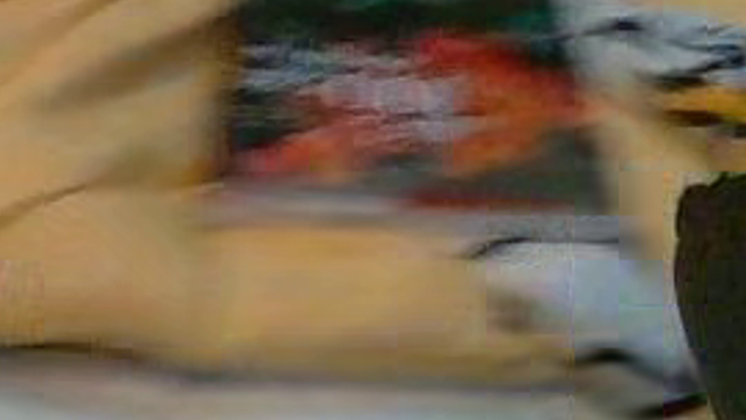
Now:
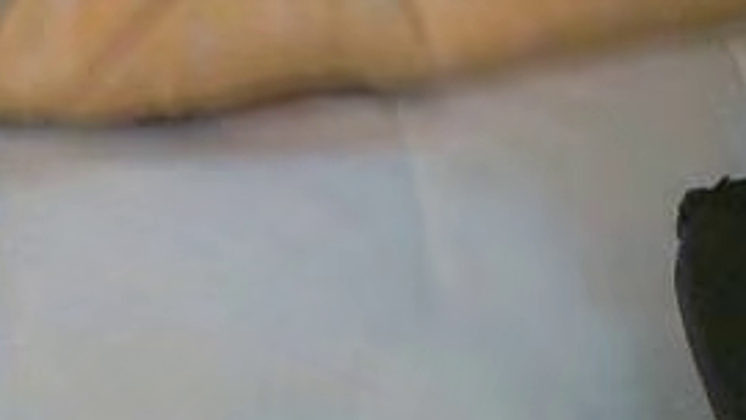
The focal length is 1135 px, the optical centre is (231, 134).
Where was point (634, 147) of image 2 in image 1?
out of view
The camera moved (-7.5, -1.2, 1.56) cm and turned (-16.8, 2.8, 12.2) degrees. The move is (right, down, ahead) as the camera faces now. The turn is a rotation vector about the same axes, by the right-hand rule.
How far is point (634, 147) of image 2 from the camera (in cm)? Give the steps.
In image 1: out of view, so can't triangulate
Depth by eye ≈ 33.4 cm
